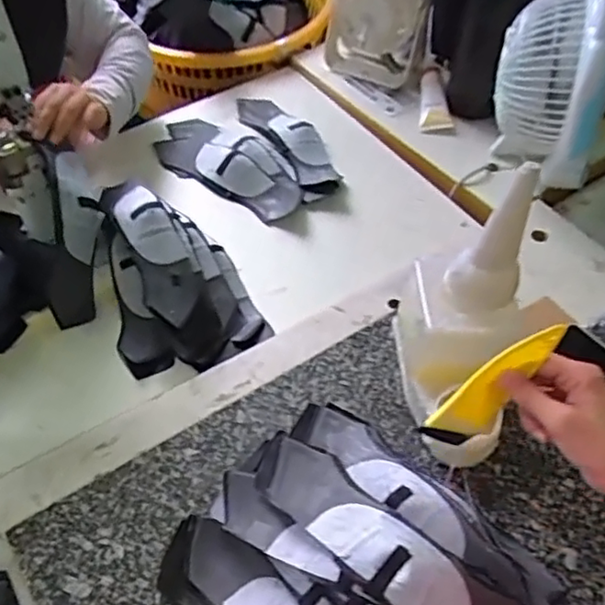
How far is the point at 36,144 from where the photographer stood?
819 mm

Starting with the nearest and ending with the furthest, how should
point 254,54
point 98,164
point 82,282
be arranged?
point 82,282 → point 98,164 → point 254,54

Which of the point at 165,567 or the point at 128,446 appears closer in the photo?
the point at 165,567

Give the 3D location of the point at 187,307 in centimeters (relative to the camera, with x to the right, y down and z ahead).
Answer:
(-14.8, 0.6, 79.8)

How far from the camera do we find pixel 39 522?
0.636m

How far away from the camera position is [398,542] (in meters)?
0.518

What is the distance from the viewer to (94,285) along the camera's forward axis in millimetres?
865

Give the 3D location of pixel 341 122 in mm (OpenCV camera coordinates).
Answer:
(64, -309, 1144)

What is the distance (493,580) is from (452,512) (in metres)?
0.068

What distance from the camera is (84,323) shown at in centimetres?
84.5

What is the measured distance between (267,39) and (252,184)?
415mm

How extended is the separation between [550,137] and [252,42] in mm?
596

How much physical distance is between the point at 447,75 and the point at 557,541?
0.879m

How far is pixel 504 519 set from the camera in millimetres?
668

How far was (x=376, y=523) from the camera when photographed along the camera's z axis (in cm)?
53.5

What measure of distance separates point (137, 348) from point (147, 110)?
0.771 metres

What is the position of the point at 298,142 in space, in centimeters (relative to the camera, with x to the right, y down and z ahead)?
(-1.0, -26.5, 109.4)

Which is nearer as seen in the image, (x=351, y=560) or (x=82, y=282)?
(x=351, y=560)

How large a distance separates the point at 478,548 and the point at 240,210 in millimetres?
626

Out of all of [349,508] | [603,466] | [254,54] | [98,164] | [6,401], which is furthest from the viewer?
[254,54]

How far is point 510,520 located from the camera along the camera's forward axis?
670 millimetres

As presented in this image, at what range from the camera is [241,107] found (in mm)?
1182
